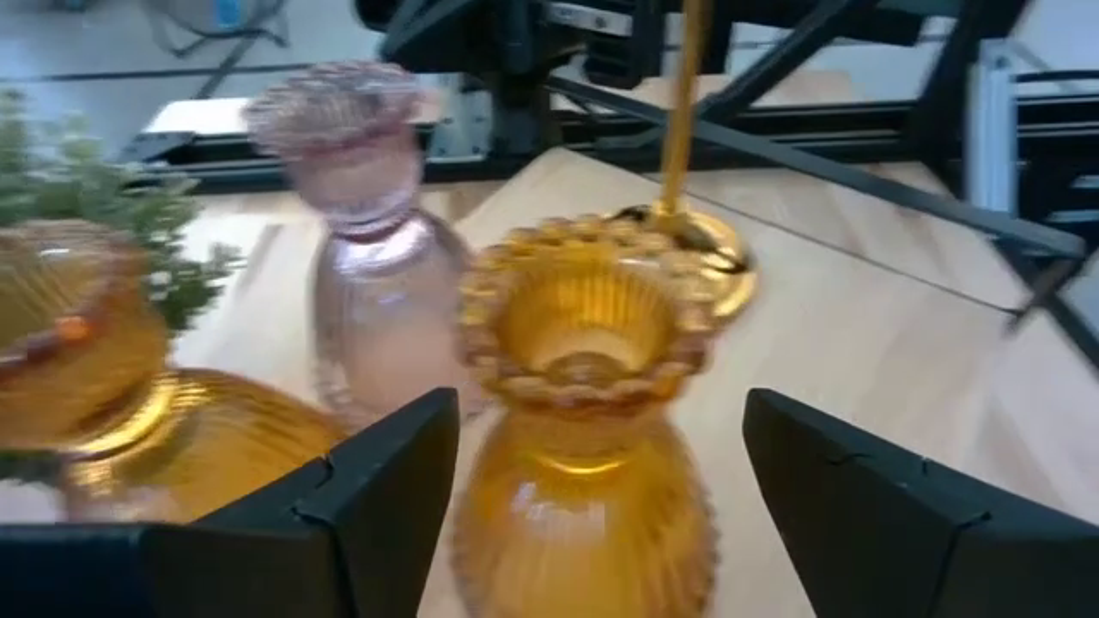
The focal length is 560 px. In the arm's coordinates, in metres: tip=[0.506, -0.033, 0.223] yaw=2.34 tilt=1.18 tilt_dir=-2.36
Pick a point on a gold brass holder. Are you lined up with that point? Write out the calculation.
Gold brass holder: at (708, 237)
Spot straight below the gripper: (605, 411)
Error right in the image ~ 0.046 m
Error up in the image ~ 0.107 m
Image right, in the arm's axes = (cos(yaw), sin(yaw)) = (cos(2.34), sin(2.34)) = (-0.696, 0.718)
Image up, in the arm's axes = (-sin(yaw), cos(yaw)) = (-0.718, -0.696)
Move = error right * image right + error up * image up = 0.046 * (-0.696, 0.718) + 0.107 * (-0.718, -0.696) = (-0.109, -0.041) m
Target = tip + move = (0.506, -0.033) + (-0.109, -0.041) = (0.397, -0.074) m
Length of the move = sqrt((-0.109)**2 + (-0.041)**2) = 0.116 m
Lined up (within 0.02 m)? 0.116 >= 0.02, so no
